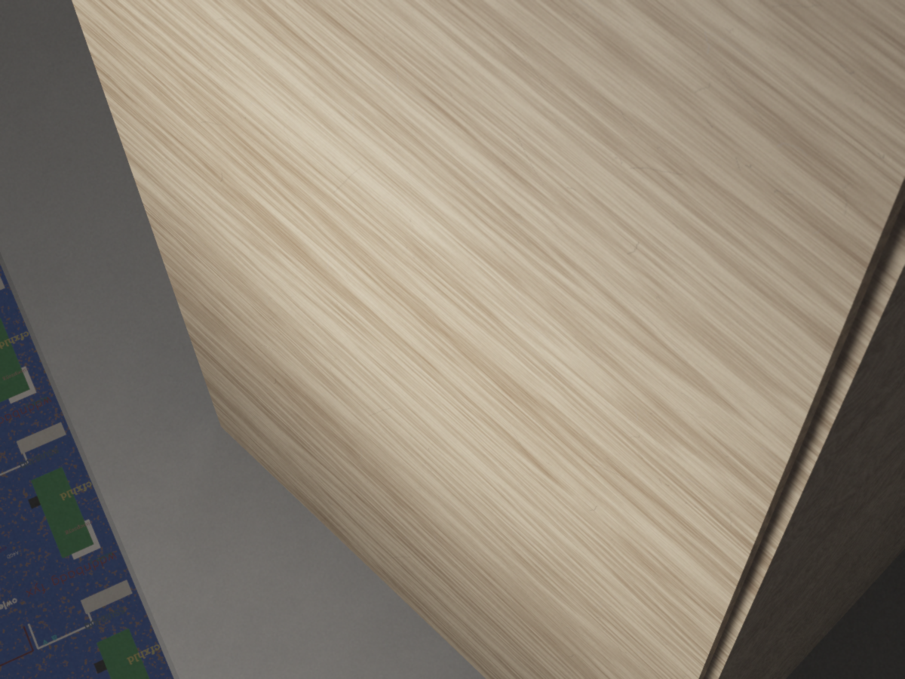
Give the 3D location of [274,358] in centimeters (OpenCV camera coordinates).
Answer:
(-5.7, 0.6, 58.0)

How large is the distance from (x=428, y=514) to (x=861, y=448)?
0.220 m

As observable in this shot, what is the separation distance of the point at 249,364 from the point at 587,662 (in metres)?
0.155

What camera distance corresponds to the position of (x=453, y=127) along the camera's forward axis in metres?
0.341

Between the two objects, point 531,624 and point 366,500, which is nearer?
point 531,624

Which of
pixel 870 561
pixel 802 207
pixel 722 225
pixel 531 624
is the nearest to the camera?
pixel 802 207

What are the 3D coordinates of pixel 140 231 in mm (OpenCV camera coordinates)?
(-133, -46, 771)

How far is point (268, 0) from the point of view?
0.366 metres

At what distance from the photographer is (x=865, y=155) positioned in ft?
0.796

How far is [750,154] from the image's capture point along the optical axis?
0.265m

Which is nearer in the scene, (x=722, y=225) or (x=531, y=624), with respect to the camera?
(x=722, y=225)

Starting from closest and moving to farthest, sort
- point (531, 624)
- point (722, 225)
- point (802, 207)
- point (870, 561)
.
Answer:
point (802, 207) < point (722, 225) < point (531, 624) < point (870, 561)

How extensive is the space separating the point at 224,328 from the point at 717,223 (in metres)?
0.337

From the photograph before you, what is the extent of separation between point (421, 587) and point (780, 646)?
15.1 centimetres

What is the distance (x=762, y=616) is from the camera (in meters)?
0.452

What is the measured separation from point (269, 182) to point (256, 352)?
148mm

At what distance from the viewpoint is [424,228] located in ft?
1.284

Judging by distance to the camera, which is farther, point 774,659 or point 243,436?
point 243,436

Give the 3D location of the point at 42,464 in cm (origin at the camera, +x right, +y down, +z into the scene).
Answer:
(-34.7, 10.6, 153.0)

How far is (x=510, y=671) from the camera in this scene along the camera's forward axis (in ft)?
2.109

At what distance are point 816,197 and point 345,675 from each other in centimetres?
46.3

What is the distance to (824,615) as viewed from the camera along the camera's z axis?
615 millimetres

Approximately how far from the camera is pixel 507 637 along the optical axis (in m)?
0.609
